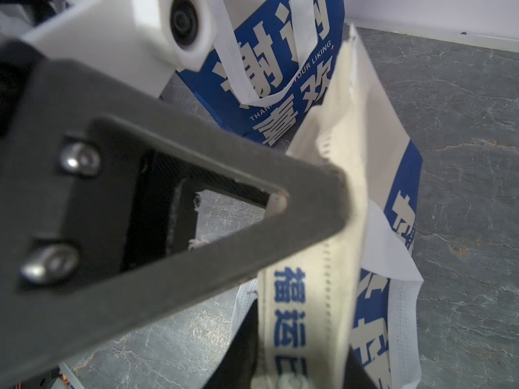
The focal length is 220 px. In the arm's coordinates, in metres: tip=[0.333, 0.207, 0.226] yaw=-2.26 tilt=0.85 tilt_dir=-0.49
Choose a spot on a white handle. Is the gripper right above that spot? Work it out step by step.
White handle: pixel (235, 69)
Going straight down, the gripper lands at: (324, 290)
Gap right in the picture: about -0.063 m
Gap up in the picture: about 0.189 m
Picture right, in the arm's axes = (cos(yaw), sin(yaw)) = (cos(-2.26), sin(-2.26)) = (-0.636, -0.772)
Picture up, in the arm's axes = (-sin(yaw), cos(yaw)) = (0.772, -0.636)
Move = gap right * picture right + gap up * picture up = -0.063 * (-0.636, -0.772) + 0.189 * (0.772, -0.636) = (0.186, -0.072) m
Goal = tip + move = (0.333, 0.207) + (0.186, -0.072) = (0.519, 0.135) m
Length of the move = sqrt(0.186^2 + (-0.072)^2) = 0.199 m
Lined up (within 0.02 m)? 0.199 >= 0.02, so no
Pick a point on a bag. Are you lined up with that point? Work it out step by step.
Bag: pixel (283, 31)
Going straight down, the gripper lands at: (324, 290)
Gap right in the picture: about -0.019 m
Gap up in the picture: about 0.236 m
Picture right, in the arm's axes = (cos(yaw), sin(yaw)) = (cos(-2.26), sin(-2.26)) = (-0.636, -0.772)
Picture up, in the arm's axes = (-sin(yaw), cos(yaw)) = (0.772, -0.636)
Move = gap right * picture right + gap up * picture up = -0.019 * (-0.636, -0.772) + 0.236 * (0.772, -0.636) = (0.194, -0.135) m
Goal = tip + move = (0.333, 0.207) + (0.194, -0.135) = (0.527, 0.072) m
Length of the move = sqrt(0.194^2 + (-0.135)^2) = 0.236 m
Lined up (within 0.02 m)? 0.236 >= 0.02, so no
